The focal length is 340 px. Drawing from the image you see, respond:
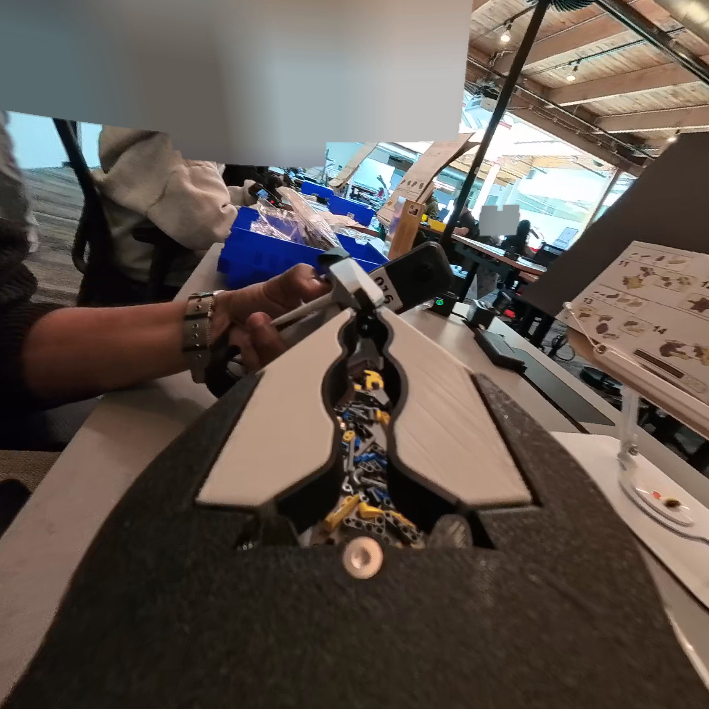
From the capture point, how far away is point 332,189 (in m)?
2.372

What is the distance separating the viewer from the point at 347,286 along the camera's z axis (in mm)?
156

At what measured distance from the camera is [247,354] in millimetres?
242

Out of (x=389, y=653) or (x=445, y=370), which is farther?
(x=445, y=370)

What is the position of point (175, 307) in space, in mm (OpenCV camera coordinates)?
(-150, -42, 295)

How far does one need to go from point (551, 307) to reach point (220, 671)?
50.8cm

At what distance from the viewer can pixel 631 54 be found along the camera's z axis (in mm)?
3998

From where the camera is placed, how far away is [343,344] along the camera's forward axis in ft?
0.365

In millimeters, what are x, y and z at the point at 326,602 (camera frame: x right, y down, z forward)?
(-4, 34, 49)

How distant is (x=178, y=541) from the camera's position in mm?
61

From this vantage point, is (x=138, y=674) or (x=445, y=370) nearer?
(x=138, y=674)

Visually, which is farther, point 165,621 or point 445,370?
point 445,370

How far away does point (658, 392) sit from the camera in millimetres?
305

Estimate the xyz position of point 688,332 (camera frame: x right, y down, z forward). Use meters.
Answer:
(0.319, -0.023, 0.306)

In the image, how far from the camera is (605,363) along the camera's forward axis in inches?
14.07

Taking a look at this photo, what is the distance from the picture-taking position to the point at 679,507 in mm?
365

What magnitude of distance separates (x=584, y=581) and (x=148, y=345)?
0.316 metres

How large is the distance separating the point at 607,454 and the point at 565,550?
1.640 ft

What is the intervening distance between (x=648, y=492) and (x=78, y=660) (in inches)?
20.10

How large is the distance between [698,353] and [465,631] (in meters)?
0.392

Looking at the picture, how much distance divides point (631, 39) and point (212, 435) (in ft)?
20.216
